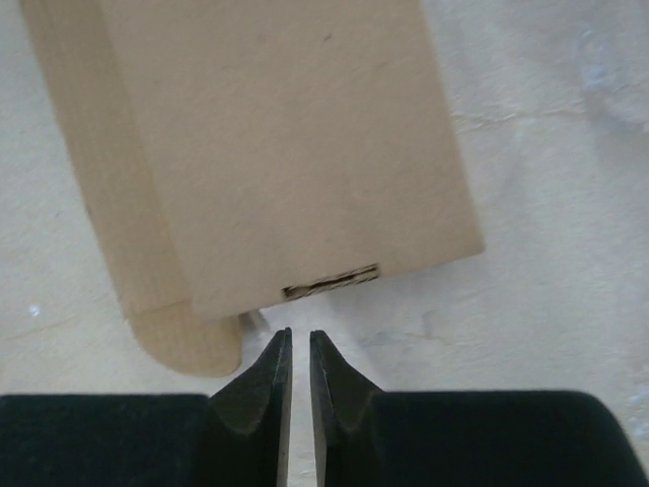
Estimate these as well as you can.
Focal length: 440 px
### I need to know: is pixel x=57, y=381 nearer the camera than pixel x=226, y=137 is?
A: No B: Yes
A

### How far from the camera would you say pixel x=291, y=154 is?
A: 12.9 centimeters B: 27.0 centimeters
A

### Measure pixel x=430, y=196 to pixel x=165, y=87, straight line.
A: 3.9 centimeters B: 8.5 centimeters C: 18.5 centimeters D: 1.8 centimeters
B

